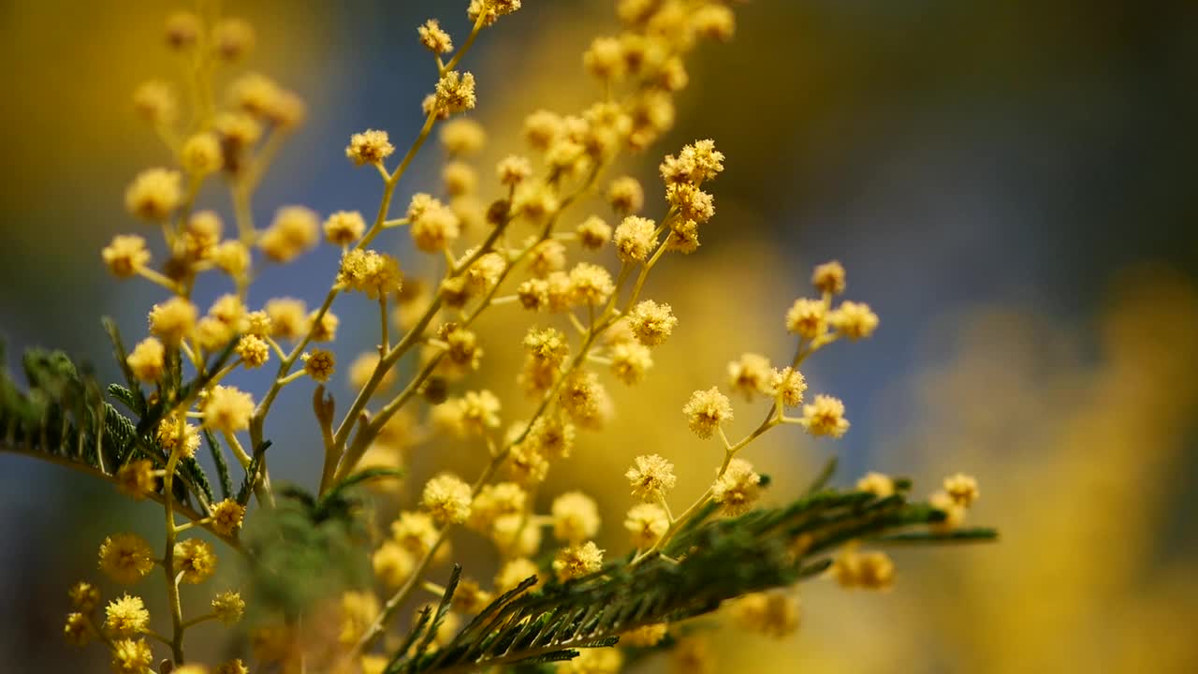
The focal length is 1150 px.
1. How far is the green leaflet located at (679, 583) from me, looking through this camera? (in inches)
5.2 in
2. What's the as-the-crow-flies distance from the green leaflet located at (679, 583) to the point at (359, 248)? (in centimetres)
6.4 cm
